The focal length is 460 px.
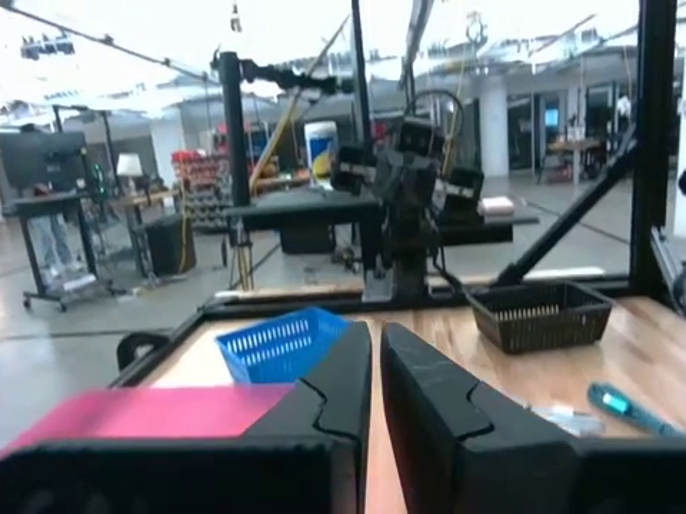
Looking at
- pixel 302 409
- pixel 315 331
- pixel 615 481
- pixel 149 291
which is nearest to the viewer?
pixel 615 481

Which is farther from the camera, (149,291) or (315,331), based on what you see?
(149,291)

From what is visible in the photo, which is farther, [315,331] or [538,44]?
[538,44]

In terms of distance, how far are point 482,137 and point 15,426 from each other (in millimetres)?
3640

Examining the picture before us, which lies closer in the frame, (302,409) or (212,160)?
(302,409)

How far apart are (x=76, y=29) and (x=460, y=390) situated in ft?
15.204

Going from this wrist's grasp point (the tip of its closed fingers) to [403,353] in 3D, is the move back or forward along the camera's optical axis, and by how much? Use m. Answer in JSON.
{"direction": "back", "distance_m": 0.023}

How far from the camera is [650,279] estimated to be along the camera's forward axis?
773 millimetres

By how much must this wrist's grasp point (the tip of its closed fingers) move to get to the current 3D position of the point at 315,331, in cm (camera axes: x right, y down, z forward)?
(-5.1, 9.4, 59.3)

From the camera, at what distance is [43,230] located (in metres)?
3.708

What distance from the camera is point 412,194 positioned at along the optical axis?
0.732 m

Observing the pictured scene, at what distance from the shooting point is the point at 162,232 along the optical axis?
3788mm

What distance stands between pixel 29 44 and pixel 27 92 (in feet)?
1.290

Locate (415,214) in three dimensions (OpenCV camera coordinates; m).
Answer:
(0.118, -0.069, 0.770)

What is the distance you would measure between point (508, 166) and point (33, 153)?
384.2 centimetres

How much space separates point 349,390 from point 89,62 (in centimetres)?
484.1

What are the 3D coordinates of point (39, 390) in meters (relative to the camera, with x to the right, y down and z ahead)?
(-1.439, 0.633, 2.131)

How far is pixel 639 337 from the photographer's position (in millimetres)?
633

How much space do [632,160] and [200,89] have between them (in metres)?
4.120

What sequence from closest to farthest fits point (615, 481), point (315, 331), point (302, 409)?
1. point (615, 481)
2. point (302, 409)
3. point (315, 331)

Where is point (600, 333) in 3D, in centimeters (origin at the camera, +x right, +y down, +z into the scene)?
(34.6, 10.3, 62.5)

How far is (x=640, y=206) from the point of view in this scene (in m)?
0.755

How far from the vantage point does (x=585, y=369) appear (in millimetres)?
571

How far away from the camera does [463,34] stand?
3.778 m

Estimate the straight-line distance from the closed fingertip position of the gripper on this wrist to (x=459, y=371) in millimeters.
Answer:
33

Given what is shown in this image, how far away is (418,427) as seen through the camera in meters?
0.074

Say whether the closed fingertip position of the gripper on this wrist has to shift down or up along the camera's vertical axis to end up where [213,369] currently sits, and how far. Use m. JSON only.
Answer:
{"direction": "down", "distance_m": 0.156}
